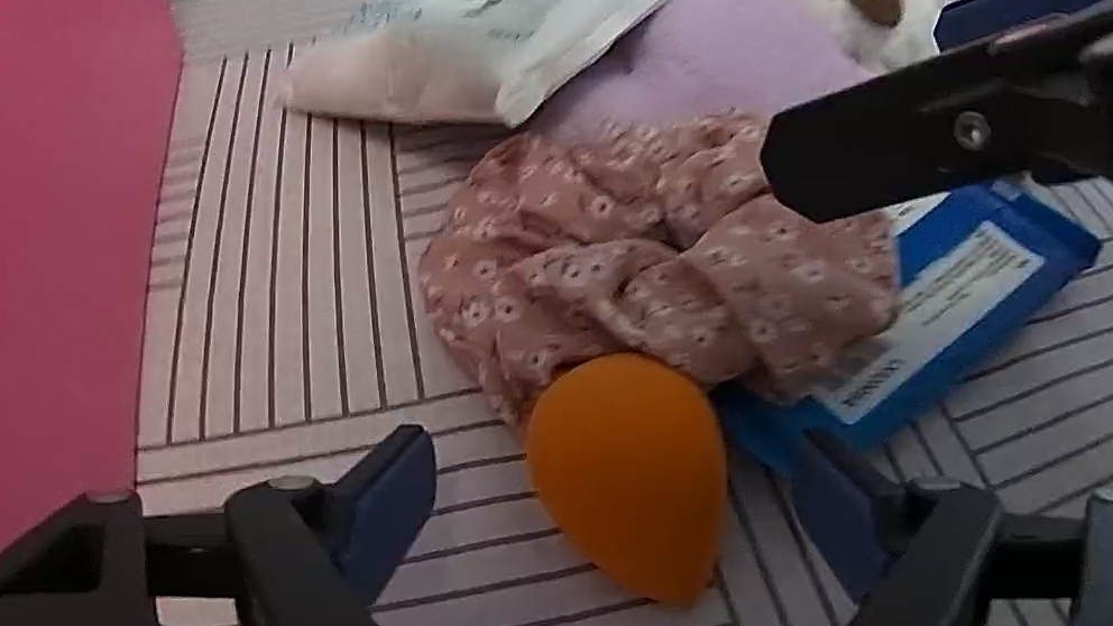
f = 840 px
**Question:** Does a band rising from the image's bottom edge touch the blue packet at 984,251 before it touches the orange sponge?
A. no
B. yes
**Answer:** A.

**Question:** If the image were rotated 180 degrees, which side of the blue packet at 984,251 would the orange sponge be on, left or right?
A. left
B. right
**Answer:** B.

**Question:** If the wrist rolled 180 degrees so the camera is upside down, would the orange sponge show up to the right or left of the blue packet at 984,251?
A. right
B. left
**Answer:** A.

